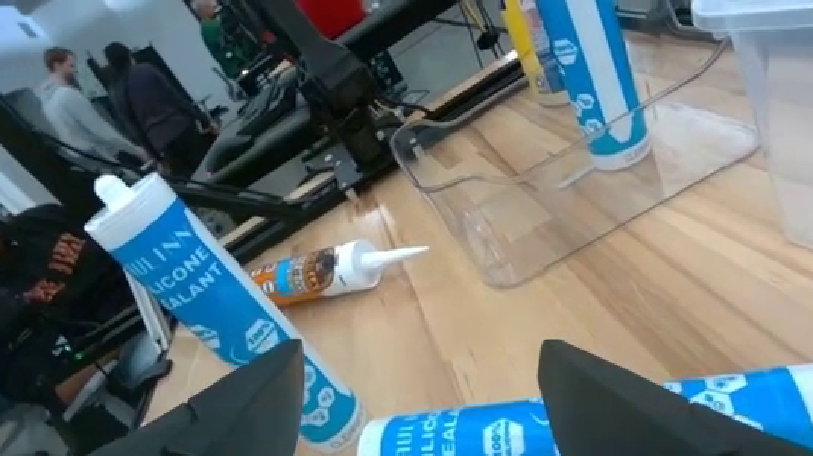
How much reach is still needed along the approach axis to get level with the white-capped blue cylinder near (584,31)?

About 29.8 cm

How much reach is still needed along the approach axis to get level with the tube near (341,271)?

About 34.9 cm

For the gripper to line up with the white-capped blue cylinder near (584,31), what vertical move in the gripper frame is needed?

Up by 9.9 cm

Left of the end effector or right of it, where's the white-capped blue cylinder near (584,31)?

Right

